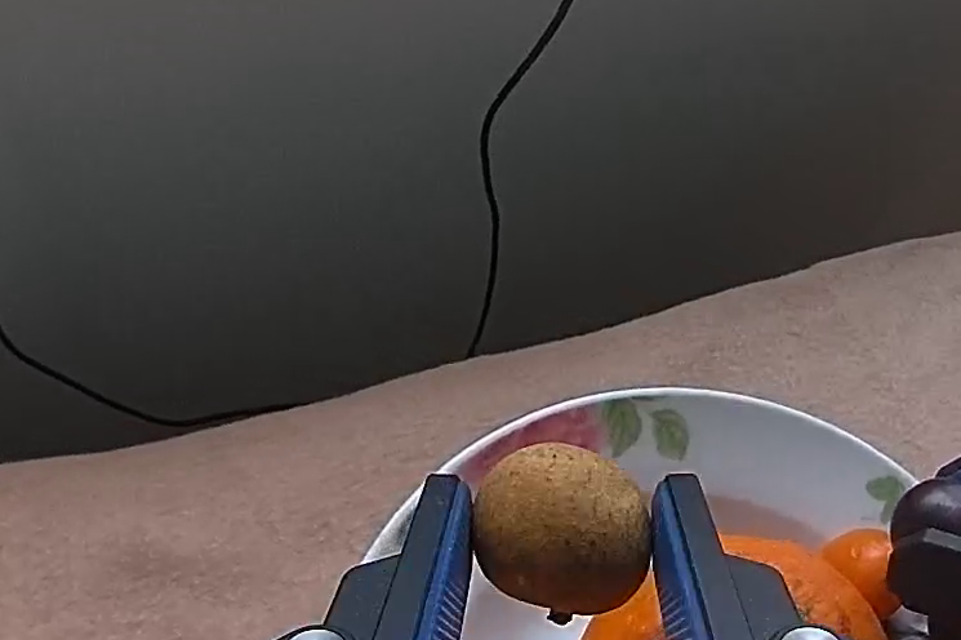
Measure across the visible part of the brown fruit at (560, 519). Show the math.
Physical size ~ 2.6 cm
Edges: (560, 444), (560, 613)
Size in the image = 613 - 444 = 169 px
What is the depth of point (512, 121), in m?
0.358
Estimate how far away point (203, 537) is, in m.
0.190
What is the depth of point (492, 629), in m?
0.178
